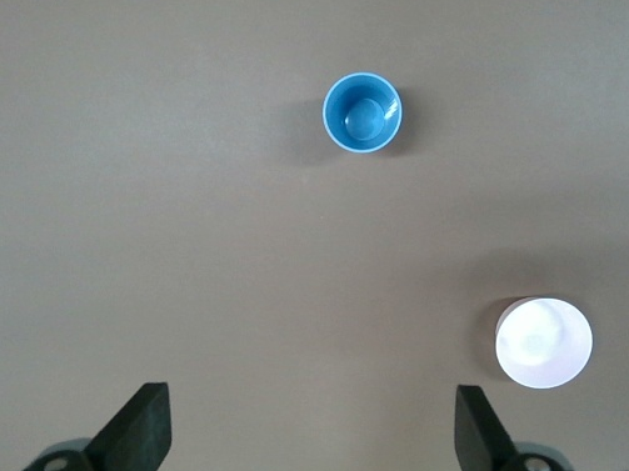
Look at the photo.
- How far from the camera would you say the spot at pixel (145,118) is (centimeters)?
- Maybe 63.6cm.
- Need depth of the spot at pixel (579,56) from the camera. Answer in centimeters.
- That's 56.8cm.
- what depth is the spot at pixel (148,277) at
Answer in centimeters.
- The depth is 67.0cm.
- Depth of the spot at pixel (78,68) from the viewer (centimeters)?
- Its depth is about 63.5cm.
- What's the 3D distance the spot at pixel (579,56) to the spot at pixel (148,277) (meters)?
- Roughly 0.622m.
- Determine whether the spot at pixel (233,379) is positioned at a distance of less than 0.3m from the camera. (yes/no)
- no
